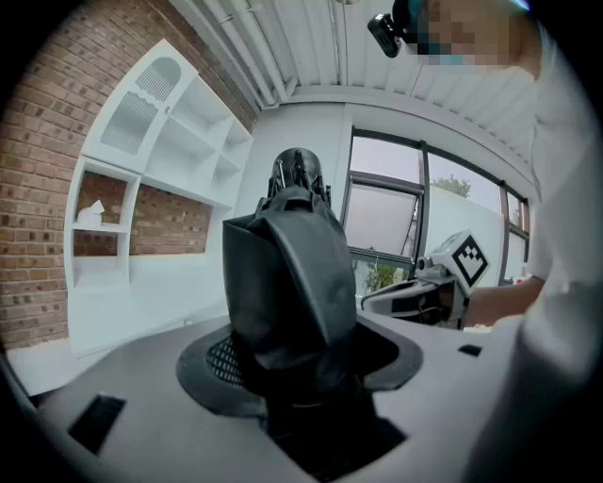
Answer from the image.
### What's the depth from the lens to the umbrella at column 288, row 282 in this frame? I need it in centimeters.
6.6 centimeters

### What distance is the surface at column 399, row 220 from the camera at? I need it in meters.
1.477 meters

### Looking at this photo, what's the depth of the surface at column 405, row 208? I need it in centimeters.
145.8 centimeters

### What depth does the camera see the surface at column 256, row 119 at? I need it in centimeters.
146.1 centimeters

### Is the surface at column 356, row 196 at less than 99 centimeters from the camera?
no

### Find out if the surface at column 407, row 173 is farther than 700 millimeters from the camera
yes

